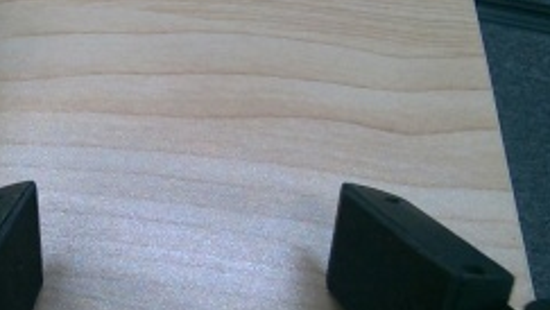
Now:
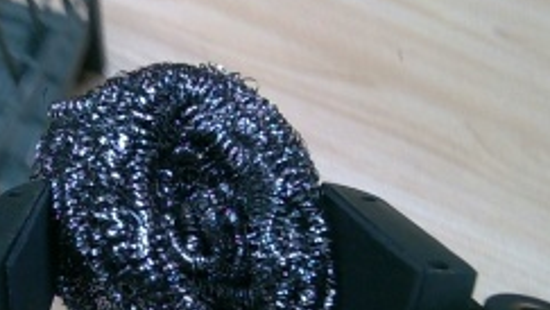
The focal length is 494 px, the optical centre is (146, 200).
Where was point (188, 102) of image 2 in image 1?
out of view
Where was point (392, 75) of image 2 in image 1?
out of view
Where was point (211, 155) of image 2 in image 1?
out of view
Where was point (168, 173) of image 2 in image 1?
out of view
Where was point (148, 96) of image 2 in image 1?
out of view
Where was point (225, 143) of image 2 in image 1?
out of view
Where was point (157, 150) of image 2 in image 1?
out of view
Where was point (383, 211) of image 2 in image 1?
on the gripper
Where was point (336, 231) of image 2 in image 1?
on the gripper
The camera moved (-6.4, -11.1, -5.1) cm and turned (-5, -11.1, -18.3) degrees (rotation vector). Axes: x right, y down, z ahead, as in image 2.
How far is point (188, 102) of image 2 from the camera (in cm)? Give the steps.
Same point in image 1: out of view, so can't triangulate
Depth ≈ 9.6 cm
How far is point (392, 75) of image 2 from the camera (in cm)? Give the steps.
Same point in image 1: out of view, so can't triangulate
Depth ≈ 23.8 cm
